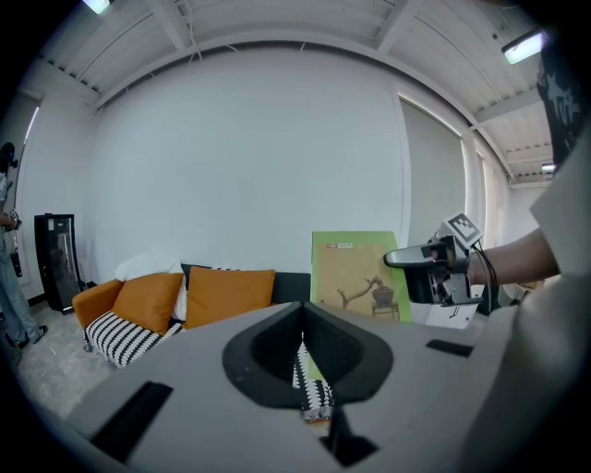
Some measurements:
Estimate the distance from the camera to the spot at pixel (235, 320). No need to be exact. ~0.08 m
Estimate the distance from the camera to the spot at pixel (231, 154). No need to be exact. ~0.74 m
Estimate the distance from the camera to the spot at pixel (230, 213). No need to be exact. ~0.80 m
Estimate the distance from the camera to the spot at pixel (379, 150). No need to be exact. ~0.79 m
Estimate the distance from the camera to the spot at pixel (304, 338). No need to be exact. ~0.10 m
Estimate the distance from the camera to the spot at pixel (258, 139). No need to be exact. ~0.74 m
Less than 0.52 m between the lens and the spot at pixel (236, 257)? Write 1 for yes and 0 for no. 0
